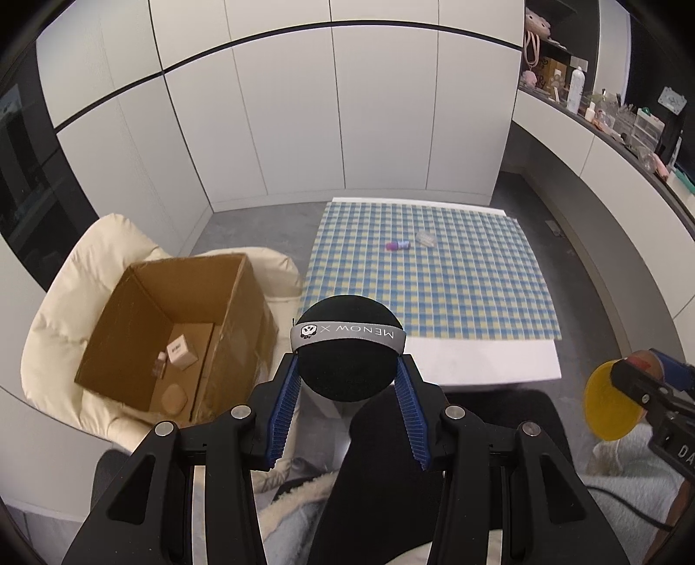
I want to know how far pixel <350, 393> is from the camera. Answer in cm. 12.1
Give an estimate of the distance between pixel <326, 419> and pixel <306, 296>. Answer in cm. 50.9
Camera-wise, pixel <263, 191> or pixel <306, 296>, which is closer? pixel <306, 296>
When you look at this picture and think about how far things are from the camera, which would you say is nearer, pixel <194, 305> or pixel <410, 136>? pixel <194, 305>
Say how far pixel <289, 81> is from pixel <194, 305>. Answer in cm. 109.6
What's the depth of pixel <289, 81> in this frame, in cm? 92.2
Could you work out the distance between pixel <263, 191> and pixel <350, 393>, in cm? 158.0
